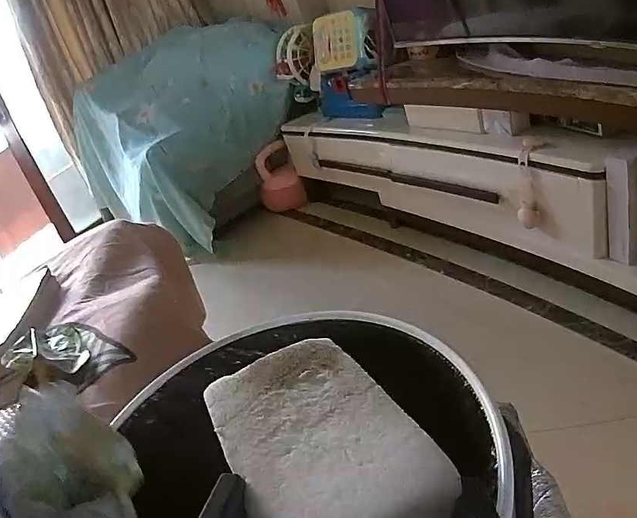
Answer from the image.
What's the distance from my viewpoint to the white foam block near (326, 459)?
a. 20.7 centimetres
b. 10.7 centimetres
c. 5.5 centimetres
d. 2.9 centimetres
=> b
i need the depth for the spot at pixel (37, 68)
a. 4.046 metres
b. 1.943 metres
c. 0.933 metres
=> b
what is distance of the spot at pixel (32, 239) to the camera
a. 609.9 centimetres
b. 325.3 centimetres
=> b
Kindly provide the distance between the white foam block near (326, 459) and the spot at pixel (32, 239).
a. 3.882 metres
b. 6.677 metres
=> a
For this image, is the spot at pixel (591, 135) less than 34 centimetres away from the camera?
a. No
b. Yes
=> a
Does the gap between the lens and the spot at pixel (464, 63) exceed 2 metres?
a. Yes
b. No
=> b
